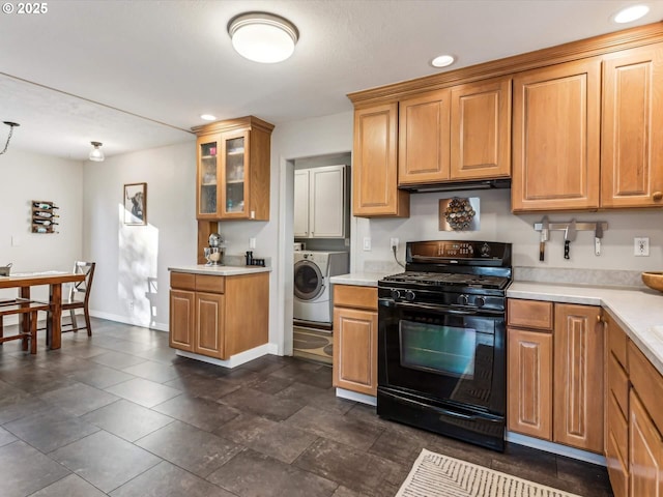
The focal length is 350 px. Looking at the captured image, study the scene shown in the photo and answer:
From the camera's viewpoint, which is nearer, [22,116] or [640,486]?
[640,486]

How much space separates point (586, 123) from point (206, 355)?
11.5 ft

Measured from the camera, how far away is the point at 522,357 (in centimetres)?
201

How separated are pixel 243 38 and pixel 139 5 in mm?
535

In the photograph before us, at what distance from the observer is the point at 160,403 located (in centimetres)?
259

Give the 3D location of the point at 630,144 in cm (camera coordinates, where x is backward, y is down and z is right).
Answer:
(-200, -59, 170)

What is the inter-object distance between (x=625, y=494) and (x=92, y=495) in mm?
2277

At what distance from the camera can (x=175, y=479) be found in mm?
1755

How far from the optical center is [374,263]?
123 inches

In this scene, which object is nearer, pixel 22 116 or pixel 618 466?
pixel 618 466

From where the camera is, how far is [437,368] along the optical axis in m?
2.23

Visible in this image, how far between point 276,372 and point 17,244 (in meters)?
4.29

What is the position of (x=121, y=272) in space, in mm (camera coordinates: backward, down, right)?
(-5113, 353, -3041)

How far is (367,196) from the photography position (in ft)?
9.23

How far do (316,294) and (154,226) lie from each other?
7.79ft

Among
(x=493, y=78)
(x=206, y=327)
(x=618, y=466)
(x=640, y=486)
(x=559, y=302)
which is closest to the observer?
(x=640, y=486)

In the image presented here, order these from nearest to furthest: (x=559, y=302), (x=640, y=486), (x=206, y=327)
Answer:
(x=640, y=486) → (x=559, y=302) → (x=206, y=327)

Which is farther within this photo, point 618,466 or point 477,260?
point 477,260

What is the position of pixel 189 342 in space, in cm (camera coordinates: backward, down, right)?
(-350, 93, -141)

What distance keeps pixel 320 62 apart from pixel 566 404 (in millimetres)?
2543

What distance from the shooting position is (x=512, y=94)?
7.52 feet

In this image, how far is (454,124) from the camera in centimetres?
247

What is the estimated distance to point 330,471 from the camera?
6.03 feet
